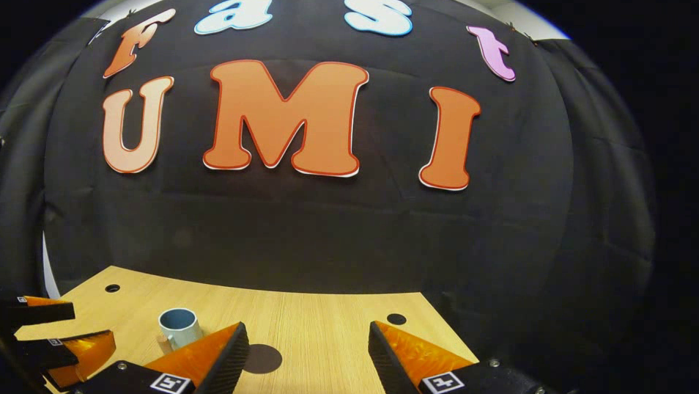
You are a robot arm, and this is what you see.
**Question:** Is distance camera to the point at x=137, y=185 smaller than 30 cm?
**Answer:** no

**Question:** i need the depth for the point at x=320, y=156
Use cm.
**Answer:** roughly 54.2 cm

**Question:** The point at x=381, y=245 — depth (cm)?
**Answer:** roughly 62.5 cm

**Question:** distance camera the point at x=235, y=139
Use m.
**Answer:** roughly 0.504 m

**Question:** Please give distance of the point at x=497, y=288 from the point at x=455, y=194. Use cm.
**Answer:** roughly 48.9 cm

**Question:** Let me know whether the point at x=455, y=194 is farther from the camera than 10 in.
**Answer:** yes

